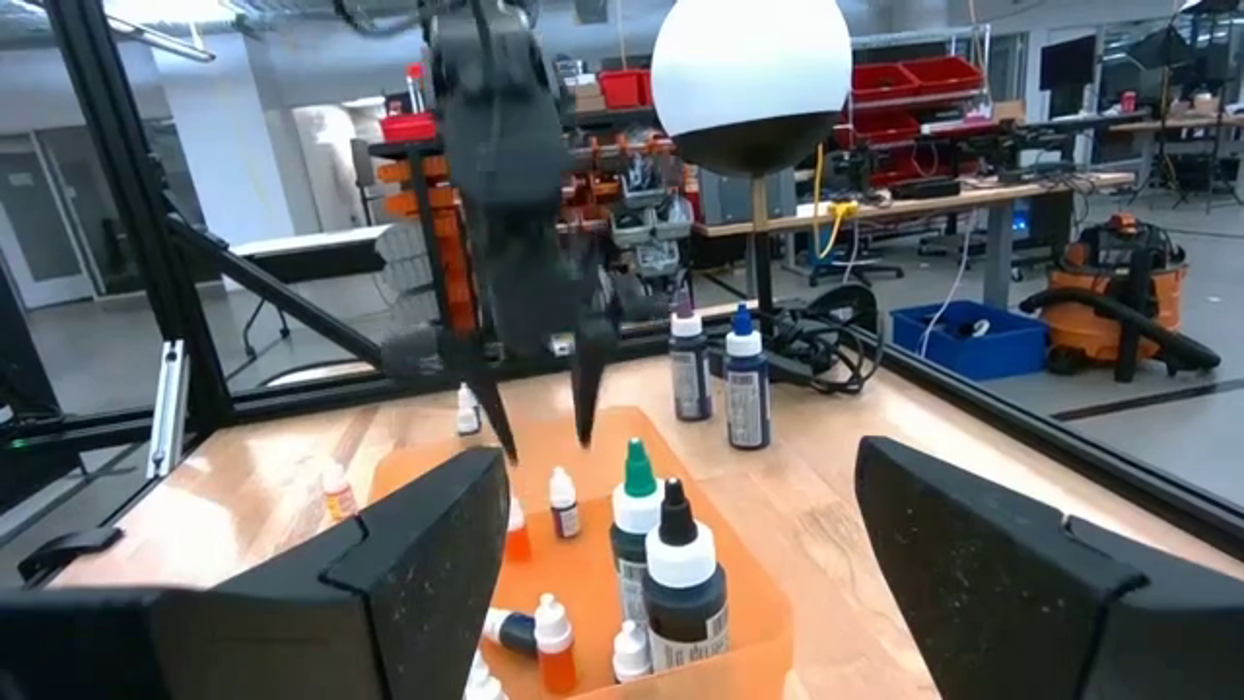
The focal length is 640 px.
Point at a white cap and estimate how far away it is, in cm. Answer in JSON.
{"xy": [554, 634], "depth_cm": 29.3}
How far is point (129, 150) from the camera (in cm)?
58.9
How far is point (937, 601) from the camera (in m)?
0.08
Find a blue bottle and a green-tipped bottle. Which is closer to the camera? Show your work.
Blue bottle: pixel (745, 350), depth ≈ 49.2 cm
Green-tipped bottle: pixel (636, 494), depth ≈ 28.0 cm
Compare the depths: 28.0 < 49.2
Closer to the camera: green-tipped bottle
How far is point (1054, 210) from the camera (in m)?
3.46
